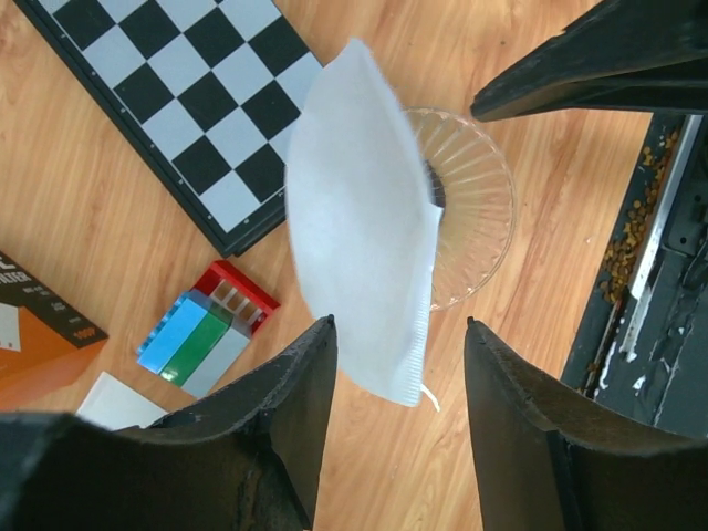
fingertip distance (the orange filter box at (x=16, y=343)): 33.0 cm
